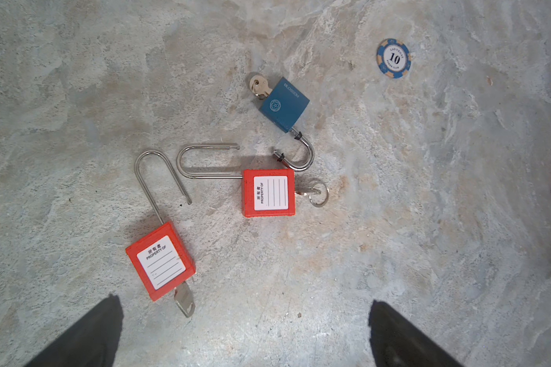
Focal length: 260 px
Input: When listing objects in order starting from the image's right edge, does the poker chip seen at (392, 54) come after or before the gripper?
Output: before
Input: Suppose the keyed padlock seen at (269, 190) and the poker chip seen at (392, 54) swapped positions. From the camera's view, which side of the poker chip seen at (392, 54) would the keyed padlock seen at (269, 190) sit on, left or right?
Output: right
